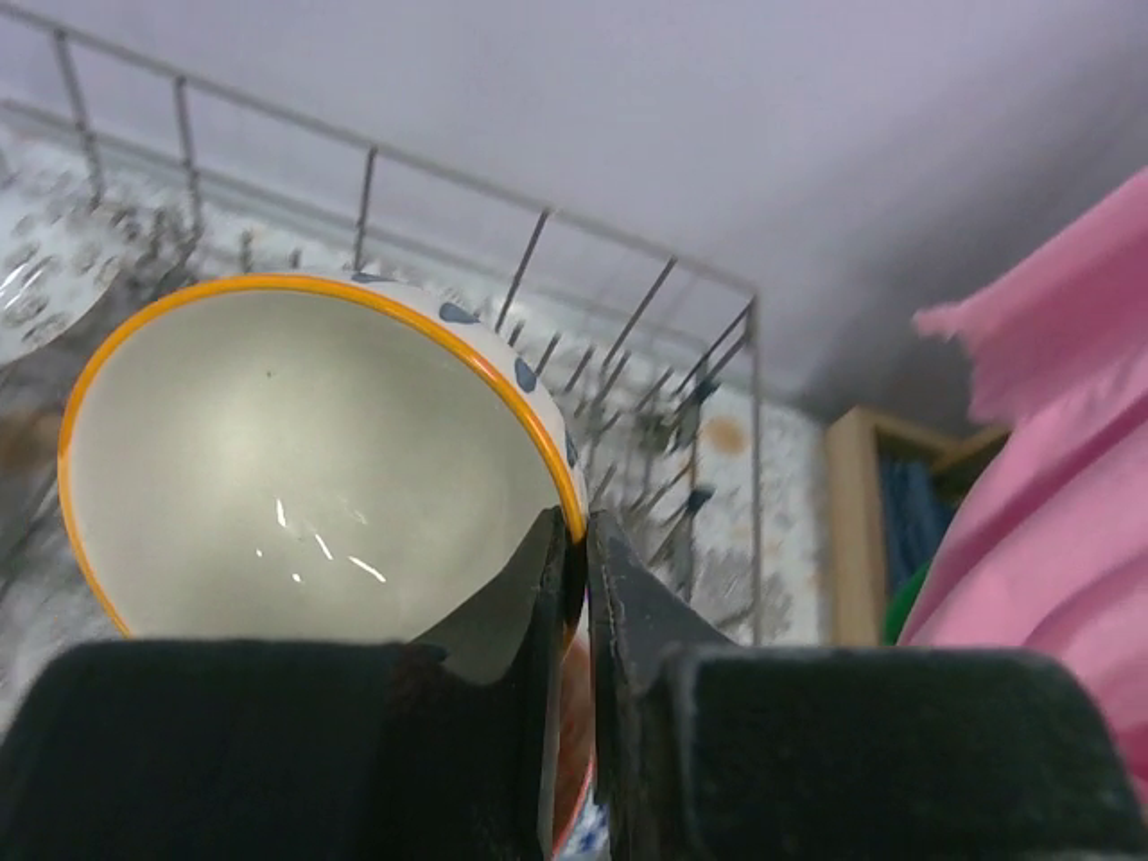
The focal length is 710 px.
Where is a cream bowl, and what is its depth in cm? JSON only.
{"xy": [305, 456], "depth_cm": 17.1}
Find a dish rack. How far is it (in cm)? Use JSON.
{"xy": [632, 381], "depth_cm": 61.3}
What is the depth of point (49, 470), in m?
0.404
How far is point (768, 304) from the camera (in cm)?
59.6
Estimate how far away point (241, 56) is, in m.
0.476
